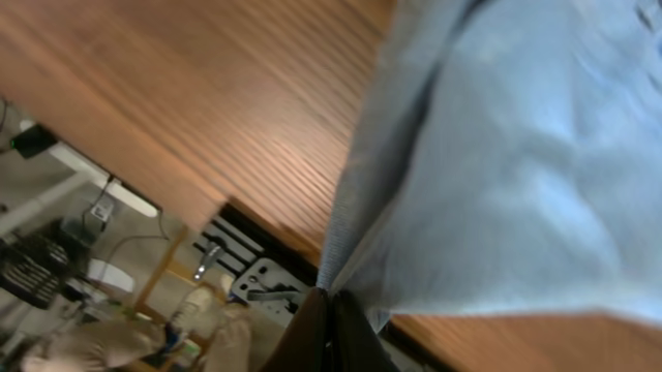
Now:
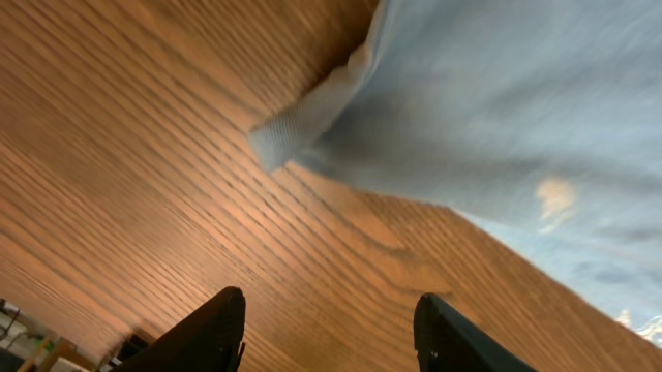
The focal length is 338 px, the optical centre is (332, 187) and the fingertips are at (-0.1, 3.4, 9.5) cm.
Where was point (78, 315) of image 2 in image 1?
[183, 190]
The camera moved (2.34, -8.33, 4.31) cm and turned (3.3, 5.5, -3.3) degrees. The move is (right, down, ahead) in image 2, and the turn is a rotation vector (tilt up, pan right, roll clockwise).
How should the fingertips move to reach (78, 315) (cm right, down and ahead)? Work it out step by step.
Same point in image 1: (183, 190)
Lens distortion: small
Without the rotation = (183, 190) rotated by (-3.3, -5.5, 3.3) degrees = (142, 200)
Parallax in y = 200 - 315 = -115 px
Pixels from centre = 200 - 187 = 13 px
Depth = (focal length * move down - pixels from centre * move ahead) / parallax = (338 * (-8.33) - 13 * 4.31) / (-115) = (-2815.54 - 56.03) / (-115) = -2871.57 / (-115) = 25.0 cm
Right of the camera ≈ -19.1 cm
Down from the camera ≈ 9.7 cm
Offset = (right, down, depth) - fingertips = (-19.1, 9.7, 25.0) - (-0.1, 3.4, 9.5) = (-19.0, 6.3, 15.5) cm
Between the fingers? no
